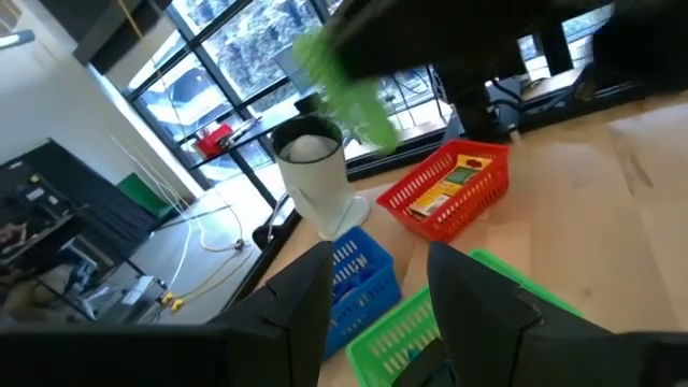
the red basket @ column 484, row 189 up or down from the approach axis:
Down.
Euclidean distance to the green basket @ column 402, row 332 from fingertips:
22.7 cm.
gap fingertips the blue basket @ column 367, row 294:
27.8 cm.
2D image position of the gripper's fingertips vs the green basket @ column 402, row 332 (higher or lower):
Higher.
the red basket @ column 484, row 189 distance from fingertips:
36.5 cm.
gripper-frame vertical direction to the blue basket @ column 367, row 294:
Down.
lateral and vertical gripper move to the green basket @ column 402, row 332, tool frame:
Right by 3.8 cm and down by 16.4 cm.
